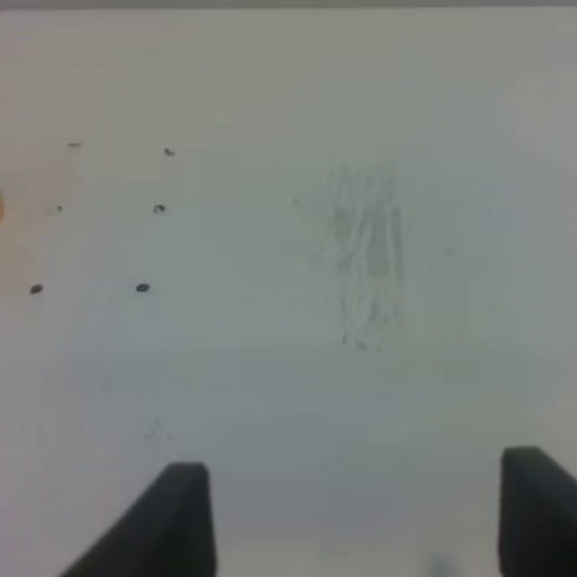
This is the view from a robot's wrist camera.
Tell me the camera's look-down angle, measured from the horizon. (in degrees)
48°
